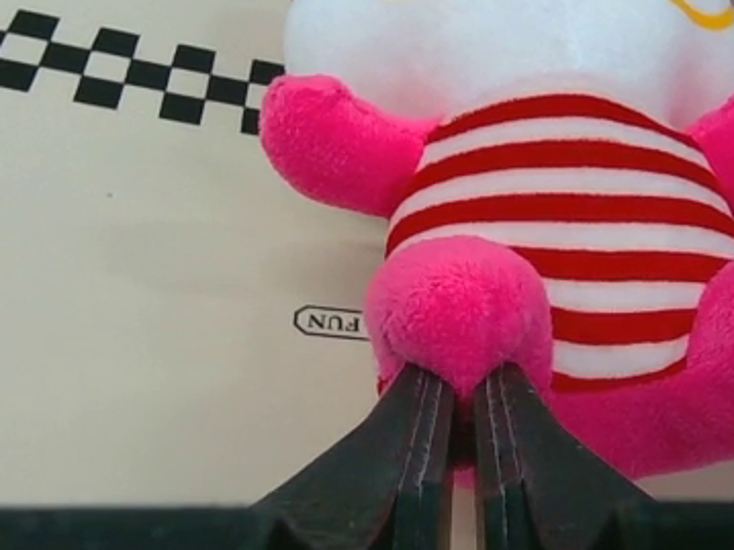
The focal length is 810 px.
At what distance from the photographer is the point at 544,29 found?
18.5cm

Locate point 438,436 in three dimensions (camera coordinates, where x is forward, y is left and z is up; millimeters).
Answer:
(103, -9, -21)

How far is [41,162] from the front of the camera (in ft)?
0.759

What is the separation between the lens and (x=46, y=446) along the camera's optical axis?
179 millimetres

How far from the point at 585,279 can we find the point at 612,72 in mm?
55

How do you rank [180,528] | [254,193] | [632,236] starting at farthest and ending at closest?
[254,193] → [632,236] → [180,528]

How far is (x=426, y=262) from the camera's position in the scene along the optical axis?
0.447 feet

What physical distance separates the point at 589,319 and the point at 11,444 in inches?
4.81

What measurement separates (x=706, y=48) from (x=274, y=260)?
0.127 metres

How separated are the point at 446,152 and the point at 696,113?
0.214 ft

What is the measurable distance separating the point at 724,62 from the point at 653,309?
0.278 feet

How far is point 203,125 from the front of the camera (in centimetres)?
25.5

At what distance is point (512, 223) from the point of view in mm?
166

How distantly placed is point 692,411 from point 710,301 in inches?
0.84

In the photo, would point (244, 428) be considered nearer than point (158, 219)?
Yes

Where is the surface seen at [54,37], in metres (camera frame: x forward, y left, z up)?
(0.264, 0.097, 0.075)

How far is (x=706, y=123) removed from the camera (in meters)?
0.189

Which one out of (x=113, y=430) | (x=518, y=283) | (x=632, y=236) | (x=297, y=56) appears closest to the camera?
(x=518, y=283)

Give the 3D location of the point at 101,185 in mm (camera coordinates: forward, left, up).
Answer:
(231, 72, 25)

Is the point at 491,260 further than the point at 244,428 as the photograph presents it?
No

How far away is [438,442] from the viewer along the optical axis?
100 millimetres

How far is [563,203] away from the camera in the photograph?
0.165 m
